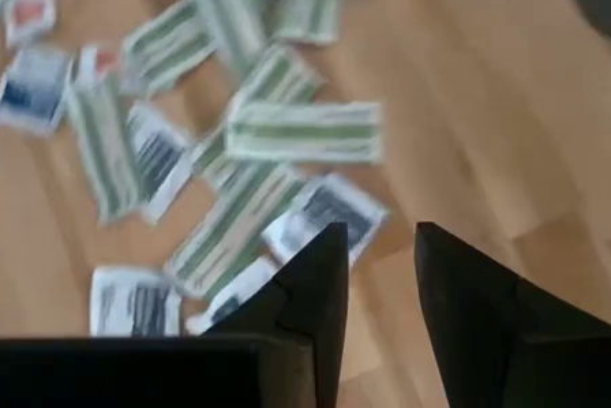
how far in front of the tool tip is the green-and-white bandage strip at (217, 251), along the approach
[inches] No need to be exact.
I'd say 5 inches.

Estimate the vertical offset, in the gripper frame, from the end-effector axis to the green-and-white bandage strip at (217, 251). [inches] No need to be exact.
The gripper should go 3 inches down.

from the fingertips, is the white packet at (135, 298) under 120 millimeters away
no

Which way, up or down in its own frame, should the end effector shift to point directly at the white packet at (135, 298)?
Shift down.

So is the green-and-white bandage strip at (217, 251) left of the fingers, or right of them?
Hmm, left.

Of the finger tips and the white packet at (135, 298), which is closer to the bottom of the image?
The white packet at (135, 298) is closer to the bottom edge than the finger tips.

